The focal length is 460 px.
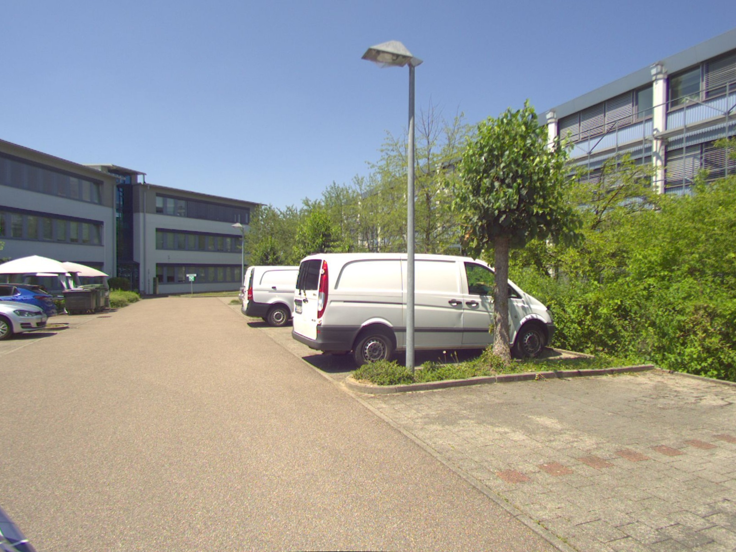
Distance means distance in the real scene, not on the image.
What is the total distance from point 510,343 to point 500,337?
136 cm

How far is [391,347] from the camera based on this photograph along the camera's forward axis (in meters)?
7.41

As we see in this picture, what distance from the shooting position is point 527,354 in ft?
28.3

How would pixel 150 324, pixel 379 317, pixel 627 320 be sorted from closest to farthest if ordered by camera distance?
pixel 379 317
pixel 627 320
pixel 150 324

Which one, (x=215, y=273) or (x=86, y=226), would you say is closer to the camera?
(x=86, y=226)

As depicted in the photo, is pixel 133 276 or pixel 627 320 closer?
pixel 627 320

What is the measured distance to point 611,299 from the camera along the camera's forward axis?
8737 mm

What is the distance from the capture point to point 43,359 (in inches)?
338

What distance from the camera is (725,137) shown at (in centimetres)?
721

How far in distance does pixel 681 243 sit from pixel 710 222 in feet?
2.89

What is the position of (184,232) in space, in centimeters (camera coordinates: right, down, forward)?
(-1812, -411, 4448)

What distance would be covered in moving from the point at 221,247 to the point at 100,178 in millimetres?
15088

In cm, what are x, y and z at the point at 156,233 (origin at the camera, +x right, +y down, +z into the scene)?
(-1979, -382, 4186)

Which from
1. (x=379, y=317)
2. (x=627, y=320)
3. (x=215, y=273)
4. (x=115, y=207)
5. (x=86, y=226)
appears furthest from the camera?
(x=215, y=273)

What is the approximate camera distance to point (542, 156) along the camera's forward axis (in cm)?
641

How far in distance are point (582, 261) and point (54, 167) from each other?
33.8 m

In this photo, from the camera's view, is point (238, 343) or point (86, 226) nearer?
point (238, 343)

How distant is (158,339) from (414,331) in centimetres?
749

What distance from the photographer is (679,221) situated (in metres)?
8.85

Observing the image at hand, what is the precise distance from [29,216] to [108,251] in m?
7.88

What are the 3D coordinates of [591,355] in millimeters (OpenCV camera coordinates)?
(4083, 1422, 8623)

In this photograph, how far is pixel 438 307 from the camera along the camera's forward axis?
7746 mm

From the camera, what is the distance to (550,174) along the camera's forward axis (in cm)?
651
